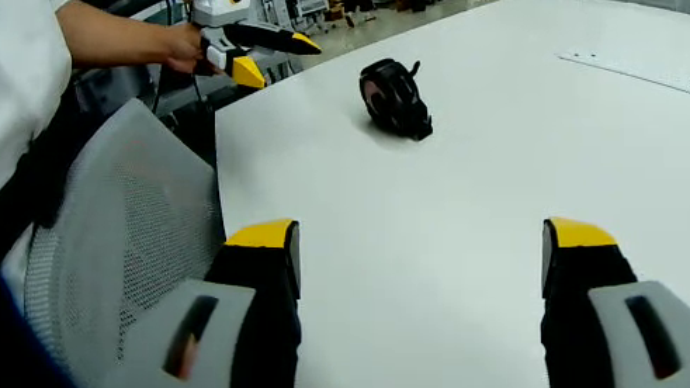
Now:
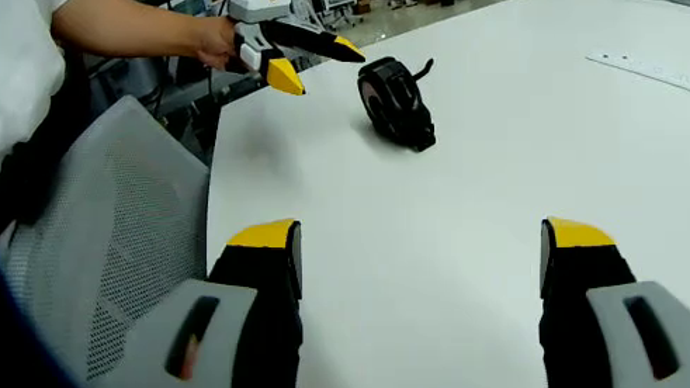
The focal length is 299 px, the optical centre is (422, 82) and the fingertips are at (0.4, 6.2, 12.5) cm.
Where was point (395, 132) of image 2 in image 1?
[397, 125]
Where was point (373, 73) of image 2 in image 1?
[376, 73]
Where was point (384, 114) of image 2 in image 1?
[386, 109]
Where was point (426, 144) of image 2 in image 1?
[424, 135]
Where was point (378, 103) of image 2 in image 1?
[382, 99]
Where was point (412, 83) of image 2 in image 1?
[411, 80]
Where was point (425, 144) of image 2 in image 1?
[423, 136]
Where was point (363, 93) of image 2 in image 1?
[364, 91]
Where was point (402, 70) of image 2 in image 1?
[402, 70]
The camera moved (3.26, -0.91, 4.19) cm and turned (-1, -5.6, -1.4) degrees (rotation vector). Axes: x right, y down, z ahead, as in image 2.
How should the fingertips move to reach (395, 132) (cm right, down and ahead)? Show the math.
Match in image 1: (397, 125)
Lens distortion: small
Without the rotation = (397, 125) rotated by (1, 5.6, 1.4) degrees = (425, 119)
Disparity in x = 425 - 395 = 30 px
Pixels from centre = 425 - 422 = 3 px
Depth = (focal length × move right - pixels from centre × move ahead) / disparity = (299 × 3.26 - 3 × 4.19) / 30 = (974.74 - 12.57) / 30 = 962.17 / 30 = 32.1 cm
Right of the camera ≈ -3.0 cm
Down from the camera ≈ 5.5 cm
Offset = (right, down, depth) - fingertips = (-3.0, 5.5, 32.1) - (0.4, 6.2, 12.5) = (-3.4, -0.7, 19.6) cm
Is that point where the fingertips would close? no
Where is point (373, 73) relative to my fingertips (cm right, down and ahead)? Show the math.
Match in image 1: (376, 73)
Lens distortion: small
Without the rotation = (376, 73) rotated by (1, 5.6, 1.4) degrees = (406, 67)
Disparity in x = 406 - 373 = 33 px
Pixels from centre = 406 - 422 = -16 px
Depth = (focal length × move right - pixels from centre × move ahead) / disparity = (299 × 3.26 - (-16) × 4.19) / 33 = (974.74 - (-67.04)) / 33 = 1041.78 / 33 = 31.6 cm
Right of the camera = (x - centre x) × depth / focal length = (373 - 422) × 31.6 / 299 = -5.2 cm
Down from the camera = (y - centre y) × depth / focal length = (73 - 82) × 31.6 / 299 = -1.0 cm
Offset = (right, down, depth) - fingertips = (-5.2, -1.0, 31.6) - (0.4, 6.2, 12.5) = (-5.6, -7.2, 19.1) cm
Is that point where the fingertips would close? no
